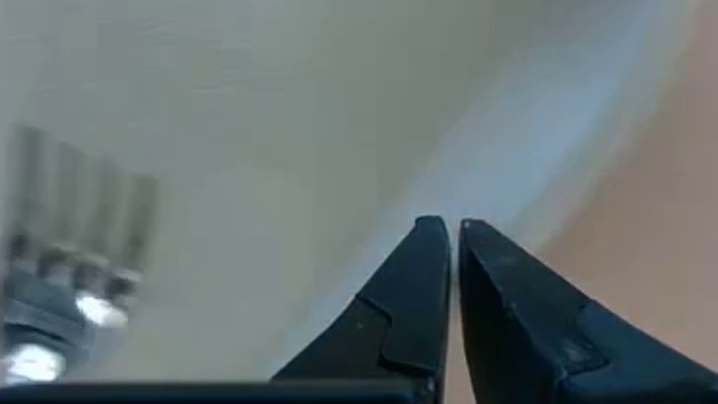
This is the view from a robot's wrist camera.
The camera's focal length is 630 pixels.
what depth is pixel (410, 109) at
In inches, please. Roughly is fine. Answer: 5 inches
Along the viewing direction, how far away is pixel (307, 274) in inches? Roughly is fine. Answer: 6 inches
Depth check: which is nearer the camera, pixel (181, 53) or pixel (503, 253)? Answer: pixel (503, 253)
